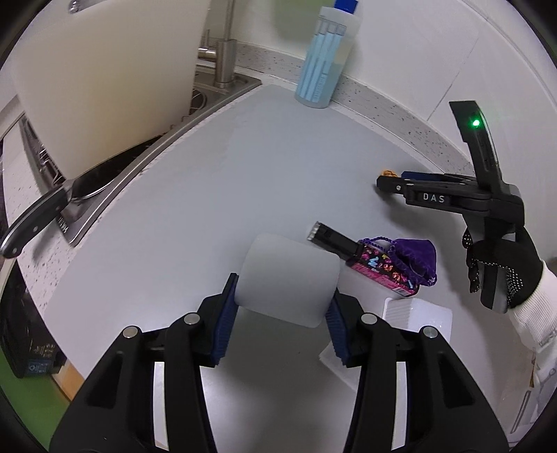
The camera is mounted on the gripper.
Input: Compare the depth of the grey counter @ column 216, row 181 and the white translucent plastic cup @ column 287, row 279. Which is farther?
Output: My answer is the grey counter.
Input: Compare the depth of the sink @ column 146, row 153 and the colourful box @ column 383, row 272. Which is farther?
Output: My answer is the sink.
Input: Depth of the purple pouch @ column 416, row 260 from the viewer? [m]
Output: 0.168 m or so.
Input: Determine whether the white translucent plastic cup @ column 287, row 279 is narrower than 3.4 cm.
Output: Nope.
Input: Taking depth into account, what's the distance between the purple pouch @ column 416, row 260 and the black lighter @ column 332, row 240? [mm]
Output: Just about 85 mm.
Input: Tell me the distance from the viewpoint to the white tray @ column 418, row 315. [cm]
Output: The depth is 14.7 cm.
